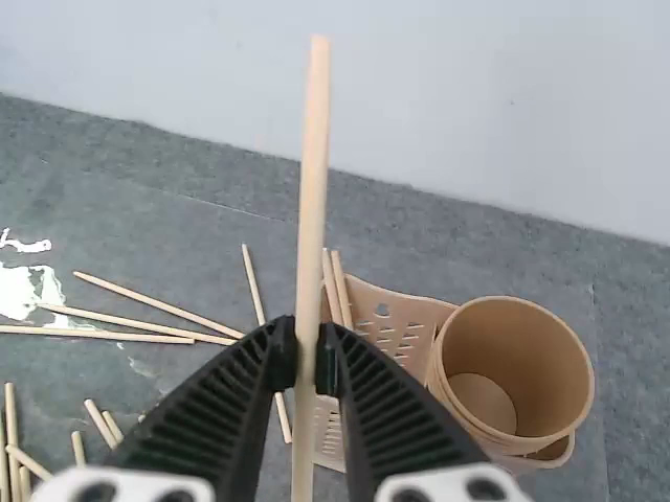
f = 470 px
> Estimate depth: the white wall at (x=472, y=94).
Depth: 45.3 cm.
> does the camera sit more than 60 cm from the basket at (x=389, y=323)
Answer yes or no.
No
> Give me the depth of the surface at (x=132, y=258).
45.3 cm, roughly.
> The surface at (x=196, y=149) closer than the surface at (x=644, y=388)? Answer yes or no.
No
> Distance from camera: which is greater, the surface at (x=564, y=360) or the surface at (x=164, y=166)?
The surface at (x=164, y=166) is the farther one.
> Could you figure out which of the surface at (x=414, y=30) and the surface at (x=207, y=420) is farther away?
The surface at (x=414, y=30) is further.
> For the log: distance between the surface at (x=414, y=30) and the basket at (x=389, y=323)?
It's about 27.1 cm.
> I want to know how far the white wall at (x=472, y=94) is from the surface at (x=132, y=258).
My estimate is 36.1 cm.
